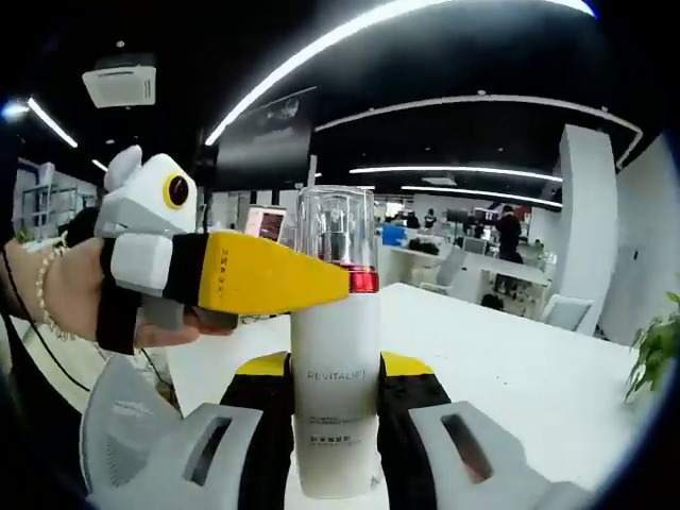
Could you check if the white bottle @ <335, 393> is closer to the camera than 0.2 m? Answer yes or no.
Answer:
yes
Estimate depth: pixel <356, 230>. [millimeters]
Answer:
102
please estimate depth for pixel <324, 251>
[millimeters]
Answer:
101
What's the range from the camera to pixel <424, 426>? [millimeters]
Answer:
48
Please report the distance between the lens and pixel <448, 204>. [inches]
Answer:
208.7
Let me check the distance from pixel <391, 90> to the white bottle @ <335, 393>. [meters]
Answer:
3.214
